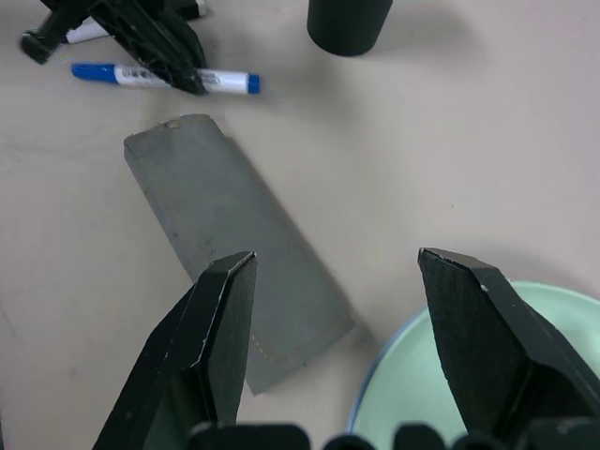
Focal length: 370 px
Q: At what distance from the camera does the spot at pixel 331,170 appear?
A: 23 centimetres
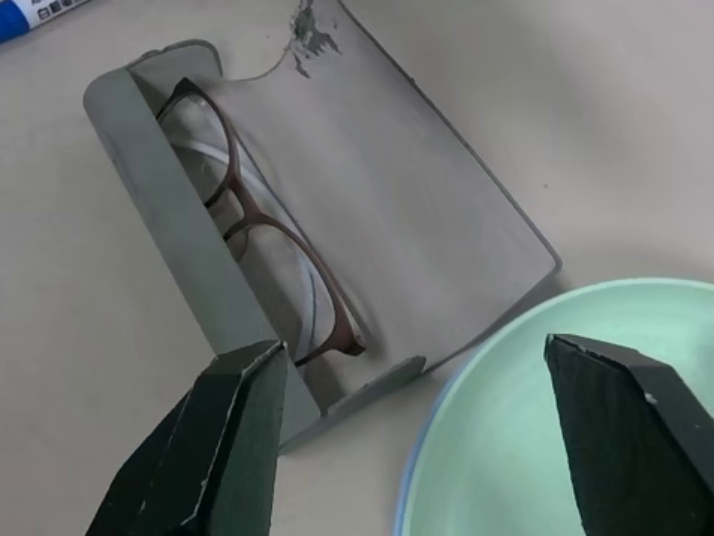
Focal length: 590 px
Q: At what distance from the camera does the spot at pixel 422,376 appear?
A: 20 centimetres
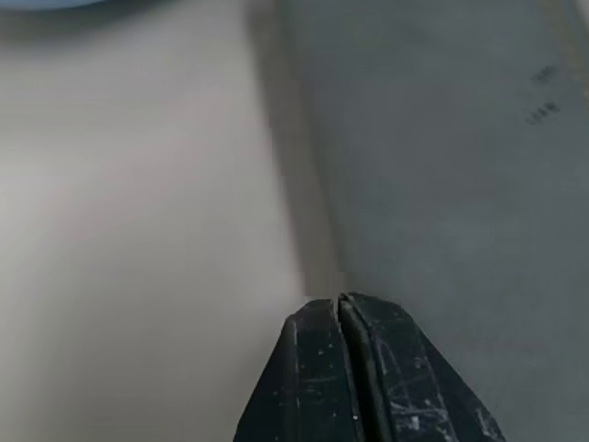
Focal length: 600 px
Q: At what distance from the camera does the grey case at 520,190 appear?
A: 11 centimetres
